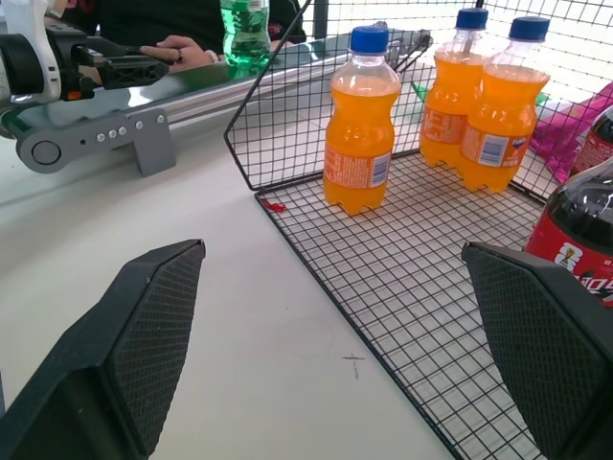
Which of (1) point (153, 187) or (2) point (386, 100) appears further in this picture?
(1) point (153, 187)

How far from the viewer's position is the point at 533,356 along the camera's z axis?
7.1 centimetres

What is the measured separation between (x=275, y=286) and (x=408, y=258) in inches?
4.52

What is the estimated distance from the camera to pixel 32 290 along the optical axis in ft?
0.935

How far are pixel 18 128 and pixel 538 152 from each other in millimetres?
542

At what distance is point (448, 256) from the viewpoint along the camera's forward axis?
1.045 ft

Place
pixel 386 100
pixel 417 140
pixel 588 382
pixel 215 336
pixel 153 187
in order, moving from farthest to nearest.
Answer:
pixel 417 140, pixel 153 187, pixel 386 100, pixel 215 336, pixel 588 382

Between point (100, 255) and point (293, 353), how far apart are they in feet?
0.624

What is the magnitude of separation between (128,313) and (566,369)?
75 millimetres

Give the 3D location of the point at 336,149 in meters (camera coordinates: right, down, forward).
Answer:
(0.030, -0.069, 0.327)

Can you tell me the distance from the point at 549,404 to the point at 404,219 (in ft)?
0.981

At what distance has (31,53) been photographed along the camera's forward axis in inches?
12.09

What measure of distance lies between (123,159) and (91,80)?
11.2 cm

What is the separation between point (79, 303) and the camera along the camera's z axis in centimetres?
27.6

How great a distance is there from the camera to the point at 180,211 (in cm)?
36.6

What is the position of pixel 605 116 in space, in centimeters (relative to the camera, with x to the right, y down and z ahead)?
(21.5, -8.0, 26.3)

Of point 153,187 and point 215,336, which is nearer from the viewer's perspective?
point 215,336

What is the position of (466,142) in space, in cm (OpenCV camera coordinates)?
(16.5, -8.7, 37.5)

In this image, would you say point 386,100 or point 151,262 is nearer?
point 151,262

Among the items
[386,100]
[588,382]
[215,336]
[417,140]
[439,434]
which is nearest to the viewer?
[588,382]

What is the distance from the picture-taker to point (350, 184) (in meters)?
0.338

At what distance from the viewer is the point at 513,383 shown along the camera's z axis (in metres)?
0.079

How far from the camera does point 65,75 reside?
332mm
